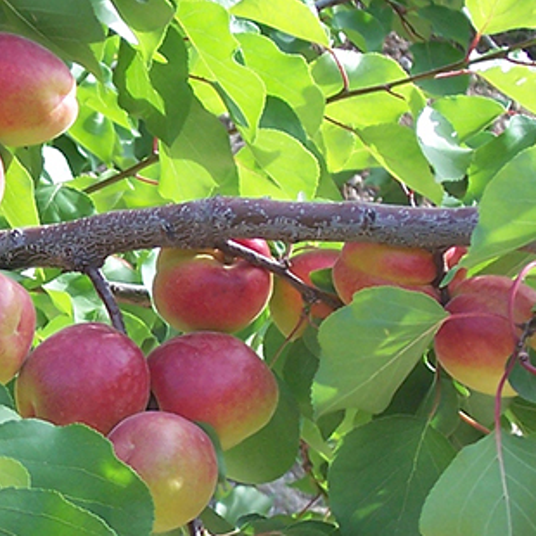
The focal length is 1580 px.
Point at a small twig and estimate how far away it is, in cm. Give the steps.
Pixel: (106, 298)
Edges: (90, 267), (125, 334)
Span in pixels = sqrt((125 - 90)^2 + (334 - 267)^2) = 76 px
Actual span: about 2.9 cm
Depth = focal length * actual span / span in pixels = 1580 * 2.9 / 76 = 60.3 cm
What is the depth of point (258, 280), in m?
0.630
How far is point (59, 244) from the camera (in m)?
0.605
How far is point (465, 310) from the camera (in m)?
0.585
